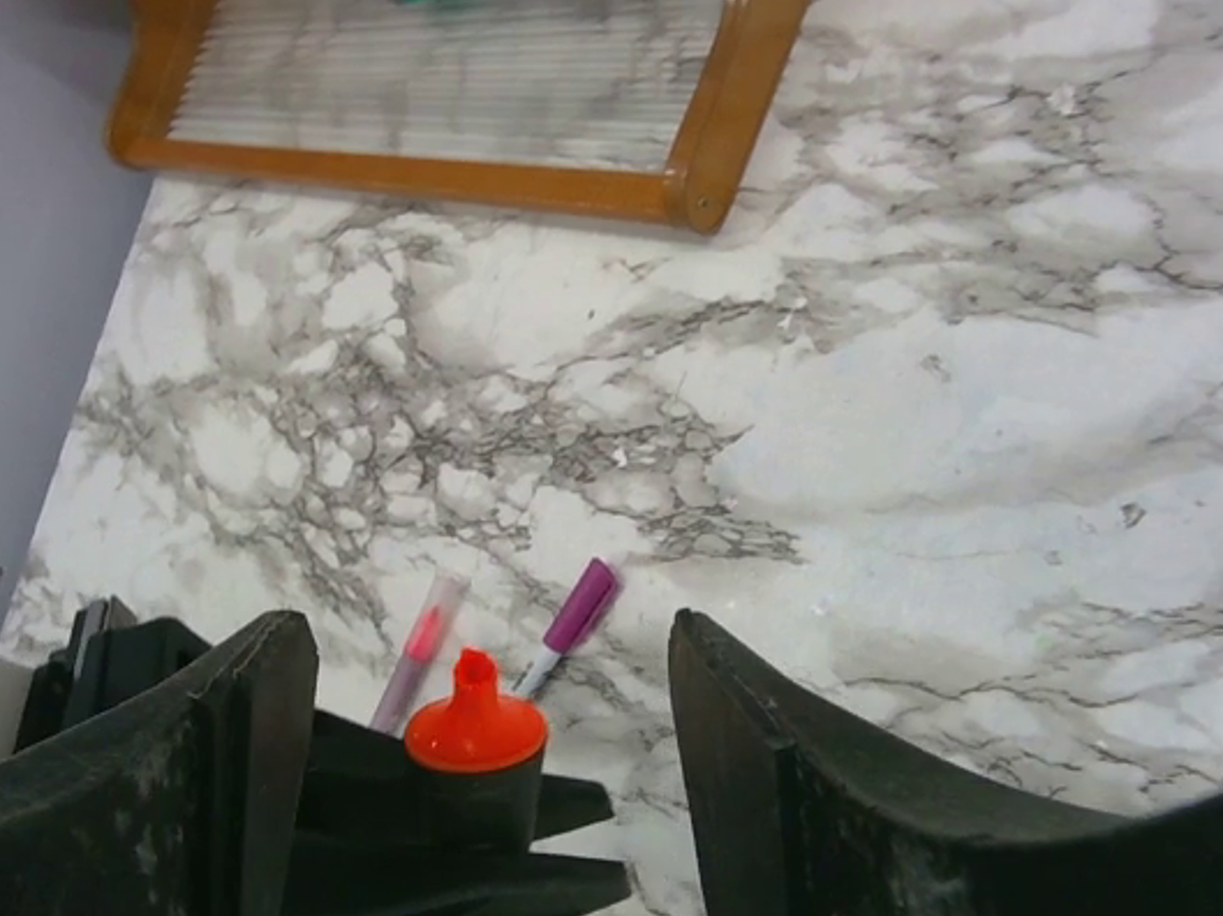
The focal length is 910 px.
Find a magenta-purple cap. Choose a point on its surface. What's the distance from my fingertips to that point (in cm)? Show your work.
Where the fingertips would meet: pixel (486, 636), depth ~ 14.9 cm
Magenta-purple cap: pixel (595, 591), depth ~ 37.0 cm
Forward = object depth - fingertip depth = 37.0 - 14.9 = 22.1 cm
Right of the fingertips ~ 3.5 cm
Down from the fingertips ~ 1.0 cm
Distance = sqrt(forward**2 + right**2 + down**2) = sqrt(22.1**2 + 3.5**2 + 1.0**2) = 22.4 cm
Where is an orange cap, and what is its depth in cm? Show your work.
Pixel: (472, 732)
Edge pixels: (433, 768), (505, 696)
Apparent span = sqrt((505 - 433)**2 + (768 - 696)**2) = 102 px
Real span ~ 1.8 cm
Depth = focal length * real span / apparent span = 910 * 1.8 / 102 = 16.1 cm
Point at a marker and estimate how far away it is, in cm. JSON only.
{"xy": [447, 593], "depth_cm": 42.2}
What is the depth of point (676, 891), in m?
0.333
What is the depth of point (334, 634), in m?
0.460
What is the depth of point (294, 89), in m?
0.584
